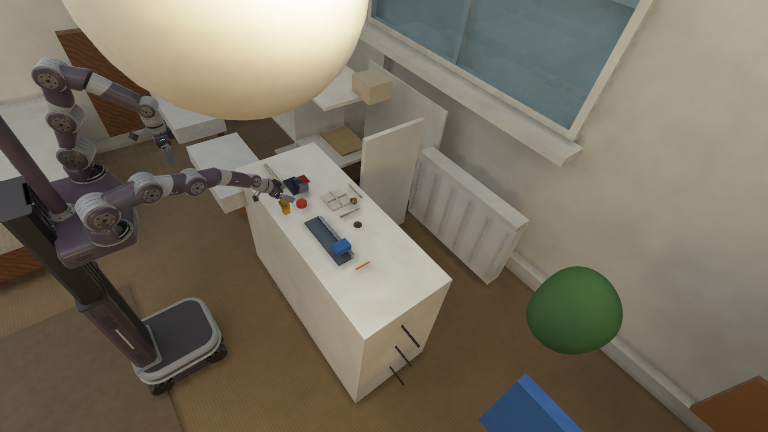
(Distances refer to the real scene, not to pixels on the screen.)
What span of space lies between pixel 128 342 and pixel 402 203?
2009mm

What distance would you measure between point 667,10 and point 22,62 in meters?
4.219

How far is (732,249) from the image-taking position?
182.5 cm

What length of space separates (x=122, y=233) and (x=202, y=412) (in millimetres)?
1330

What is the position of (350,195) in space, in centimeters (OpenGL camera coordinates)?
(-20.1, 12.3, -218.0)

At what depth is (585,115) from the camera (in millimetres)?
2033

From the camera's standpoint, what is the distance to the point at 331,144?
314.1 cm

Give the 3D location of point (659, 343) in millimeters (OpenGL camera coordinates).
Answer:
(1762, -815, -2329)

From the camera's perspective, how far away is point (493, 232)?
2525 millimetres

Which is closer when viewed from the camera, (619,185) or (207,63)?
(207,63)

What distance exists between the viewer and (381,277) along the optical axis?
1.802 metres

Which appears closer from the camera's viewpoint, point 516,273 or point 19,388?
point 19,388

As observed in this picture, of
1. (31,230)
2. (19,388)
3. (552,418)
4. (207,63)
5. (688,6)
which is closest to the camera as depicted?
(207,63)

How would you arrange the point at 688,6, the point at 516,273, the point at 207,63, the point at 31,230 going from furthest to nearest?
the point at 516,273 → the point at 688,6 → the point at 31,230 → the point at 207,63

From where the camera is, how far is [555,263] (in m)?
2.729

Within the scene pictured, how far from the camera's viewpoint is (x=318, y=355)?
238.5 centimetres

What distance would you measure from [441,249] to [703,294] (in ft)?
5.534

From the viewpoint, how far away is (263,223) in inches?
88.20

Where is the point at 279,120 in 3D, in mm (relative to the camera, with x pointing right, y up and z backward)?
(-959, 876, -3343)

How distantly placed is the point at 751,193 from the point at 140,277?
3636 mm

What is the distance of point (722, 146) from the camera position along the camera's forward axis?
1.697 meters

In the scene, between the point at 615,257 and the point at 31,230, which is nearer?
the point at 31,230

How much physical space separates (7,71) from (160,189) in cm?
272.2
